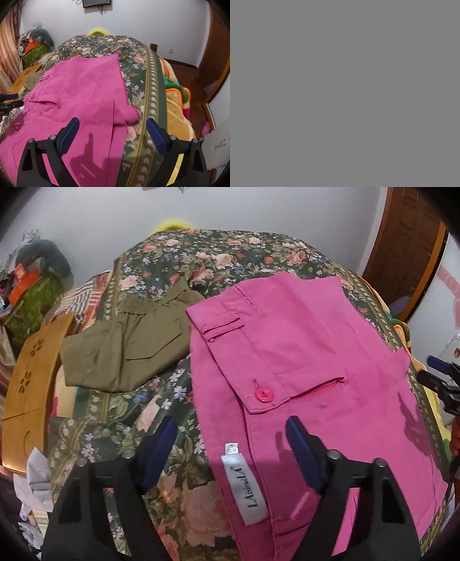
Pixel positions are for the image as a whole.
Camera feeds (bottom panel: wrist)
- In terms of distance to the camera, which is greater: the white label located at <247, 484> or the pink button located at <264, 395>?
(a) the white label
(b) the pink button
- b
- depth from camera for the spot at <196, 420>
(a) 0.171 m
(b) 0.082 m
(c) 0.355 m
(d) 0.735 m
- a
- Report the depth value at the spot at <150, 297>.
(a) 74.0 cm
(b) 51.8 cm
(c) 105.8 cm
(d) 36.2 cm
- d
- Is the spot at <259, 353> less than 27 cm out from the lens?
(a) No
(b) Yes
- b
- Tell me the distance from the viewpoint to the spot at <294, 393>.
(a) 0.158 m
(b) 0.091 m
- a
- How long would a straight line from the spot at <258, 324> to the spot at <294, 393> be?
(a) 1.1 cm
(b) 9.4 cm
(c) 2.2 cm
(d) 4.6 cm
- b
